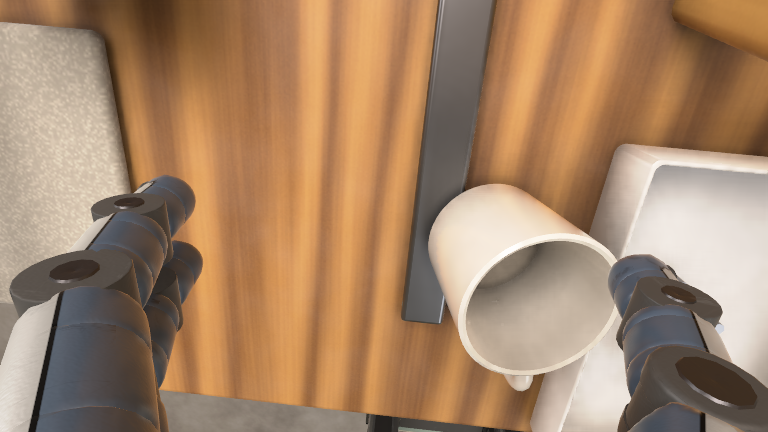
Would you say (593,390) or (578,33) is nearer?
(578,33)

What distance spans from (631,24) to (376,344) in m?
0.289

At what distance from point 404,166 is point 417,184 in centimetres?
1.6

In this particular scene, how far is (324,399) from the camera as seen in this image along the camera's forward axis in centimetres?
36.2

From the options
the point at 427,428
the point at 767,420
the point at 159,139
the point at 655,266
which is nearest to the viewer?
the point at 767,420

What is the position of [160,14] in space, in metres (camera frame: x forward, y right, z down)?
(0.246, -0.140, -0.126)

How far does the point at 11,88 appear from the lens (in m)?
0.257

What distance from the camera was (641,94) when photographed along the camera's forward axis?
24.5 cm

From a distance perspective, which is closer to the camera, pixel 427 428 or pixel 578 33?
pixel 578 33

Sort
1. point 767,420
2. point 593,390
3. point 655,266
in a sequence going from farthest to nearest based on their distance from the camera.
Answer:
point 593,390 → point 655,266 → point 767,420

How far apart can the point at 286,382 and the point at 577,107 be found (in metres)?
0.325

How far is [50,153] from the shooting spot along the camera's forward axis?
273 millimetres

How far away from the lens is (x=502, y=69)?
245 mm

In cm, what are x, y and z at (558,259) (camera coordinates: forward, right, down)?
(26.0, 11.6, 2.9)

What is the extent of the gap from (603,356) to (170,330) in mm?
331

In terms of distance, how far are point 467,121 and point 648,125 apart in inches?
4.62

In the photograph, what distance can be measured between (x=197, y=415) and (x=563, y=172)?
5.939ft

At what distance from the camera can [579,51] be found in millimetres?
238

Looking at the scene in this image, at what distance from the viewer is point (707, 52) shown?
0.769ft

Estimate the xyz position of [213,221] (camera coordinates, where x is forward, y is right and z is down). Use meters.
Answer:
(0.299, -0.130, 0.004)

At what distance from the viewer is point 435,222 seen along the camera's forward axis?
26.6 centimetres

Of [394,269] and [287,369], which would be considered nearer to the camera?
[394,269]

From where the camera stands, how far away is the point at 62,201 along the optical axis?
28.7 centimetres
